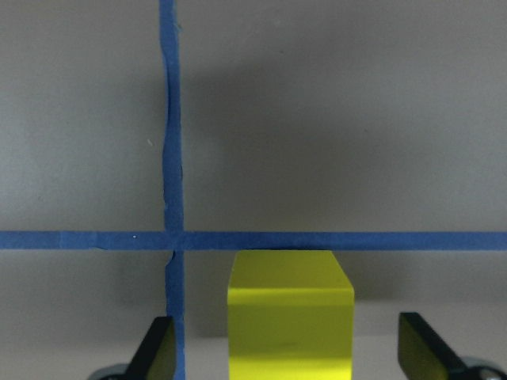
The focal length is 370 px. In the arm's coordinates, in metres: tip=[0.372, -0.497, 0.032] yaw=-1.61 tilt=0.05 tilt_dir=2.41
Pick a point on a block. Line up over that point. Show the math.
Block: pixel (291, 297)
Where the gripper would land: (284, 322)
Offset right in the picture: about 0.001 m
Offset up in the picture: about 0.019 m
Picture right, in the arm's axes = (cos(yaw), sin(yaw)) = (cos(-1.61), sin(-1.61)) = (-0.039, -0.999)
Picture up, in the arm's axes = (-sin(yaw), cos(yaw)) = (0.999, -0.039)
Move = offset right * picture right + offset up * picture up = 0.001 * (-0.039, -0.999) + 0.019 * (0.999, -0.039) = (0.019, -0.002) m
Target = tip + move = (0.372, -0.497) + (0.019, -0.002) = (0.391, -0.499) m
Distance to move = sqrt(0.019^2 + (-0.002)^2) = 0.019 m
Lined up to begin with (within 0.02 m)? 0.019 < 0.02, so yes
